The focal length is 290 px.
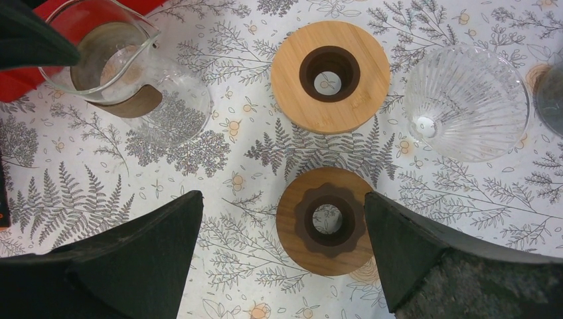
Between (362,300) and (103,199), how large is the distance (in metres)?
0.29

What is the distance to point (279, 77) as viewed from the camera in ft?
0.96

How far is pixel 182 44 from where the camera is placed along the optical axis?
335mm

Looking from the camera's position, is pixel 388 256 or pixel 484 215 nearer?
pixel 388 256

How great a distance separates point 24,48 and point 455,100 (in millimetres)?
351

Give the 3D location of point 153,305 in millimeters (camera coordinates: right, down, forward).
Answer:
(-44, 48, 96)

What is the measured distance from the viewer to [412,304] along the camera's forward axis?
93 millimetres

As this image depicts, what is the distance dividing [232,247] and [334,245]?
104 mm

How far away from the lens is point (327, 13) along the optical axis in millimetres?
328

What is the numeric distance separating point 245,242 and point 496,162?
26.8 cm

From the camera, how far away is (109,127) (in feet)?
1.07

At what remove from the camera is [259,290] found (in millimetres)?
286

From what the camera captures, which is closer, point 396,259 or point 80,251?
point 80,251

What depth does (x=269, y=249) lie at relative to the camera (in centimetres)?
29.1

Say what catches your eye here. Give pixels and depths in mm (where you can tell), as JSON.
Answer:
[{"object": "light bamboo ring", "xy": [330, 76]}, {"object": "darker walnut-toned disc", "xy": [325, 220], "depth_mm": 292}, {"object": "fern-and-flower printed tablecloth", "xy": [219, 152], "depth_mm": 311}]

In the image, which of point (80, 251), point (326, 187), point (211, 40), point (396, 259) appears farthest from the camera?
point (211, 40)

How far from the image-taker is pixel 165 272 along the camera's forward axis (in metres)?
0.10

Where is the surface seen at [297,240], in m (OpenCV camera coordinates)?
(0.012, 0.072, 0.265)
